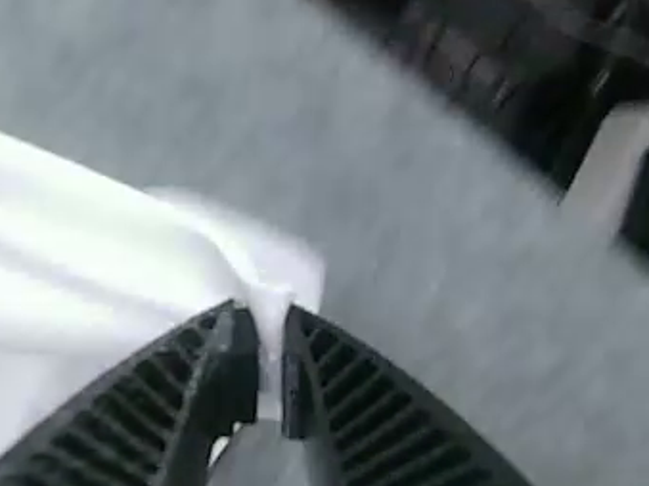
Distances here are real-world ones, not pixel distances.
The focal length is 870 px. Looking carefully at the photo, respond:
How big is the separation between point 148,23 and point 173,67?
0.019 meters

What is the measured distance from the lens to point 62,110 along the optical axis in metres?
0.292

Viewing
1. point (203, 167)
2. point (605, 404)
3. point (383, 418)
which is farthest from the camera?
point (605, 404)

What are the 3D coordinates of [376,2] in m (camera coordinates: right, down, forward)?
(0.079, -0.365, 1.306)

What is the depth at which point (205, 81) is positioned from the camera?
0.318m

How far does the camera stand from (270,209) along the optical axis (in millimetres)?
314

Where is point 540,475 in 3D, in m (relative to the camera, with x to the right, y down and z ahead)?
(0.080, 0.086, 0.328)

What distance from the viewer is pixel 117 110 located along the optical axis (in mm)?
301

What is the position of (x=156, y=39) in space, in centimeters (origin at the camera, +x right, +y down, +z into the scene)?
(-6.2, -7.5, 31.5)

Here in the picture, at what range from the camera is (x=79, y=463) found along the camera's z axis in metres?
0.094

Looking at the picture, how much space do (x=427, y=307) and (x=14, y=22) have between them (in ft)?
0.588

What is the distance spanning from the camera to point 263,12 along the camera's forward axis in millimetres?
337

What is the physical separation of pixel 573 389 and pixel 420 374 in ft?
0.224

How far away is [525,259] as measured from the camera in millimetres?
353

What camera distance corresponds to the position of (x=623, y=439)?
347 millimetres

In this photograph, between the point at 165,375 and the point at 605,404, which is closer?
the point at 165,375

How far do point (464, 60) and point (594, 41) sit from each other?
278 mm

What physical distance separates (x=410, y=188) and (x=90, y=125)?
0.124m

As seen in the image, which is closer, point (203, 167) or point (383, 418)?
point (383, 418)

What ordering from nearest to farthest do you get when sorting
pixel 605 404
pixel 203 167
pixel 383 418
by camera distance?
1. pixel 383 418
2. pixel 203 167
3. pixel 605 404

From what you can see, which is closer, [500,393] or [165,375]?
[165,375]

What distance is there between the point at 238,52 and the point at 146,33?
0.035 meters

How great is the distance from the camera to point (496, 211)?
35.5 cm
